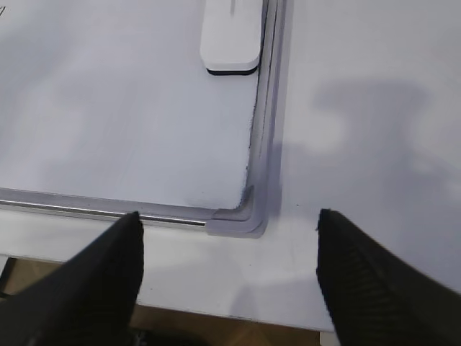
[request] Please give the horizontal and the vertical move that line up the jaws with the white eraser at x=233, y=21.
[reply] Right: 1.0 cm and up: 5.1 cm.
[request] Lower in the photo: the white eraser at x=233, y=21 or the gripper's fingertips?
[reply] The gripper's fingertips.
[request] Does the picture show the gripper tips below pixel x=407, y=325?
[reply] No.
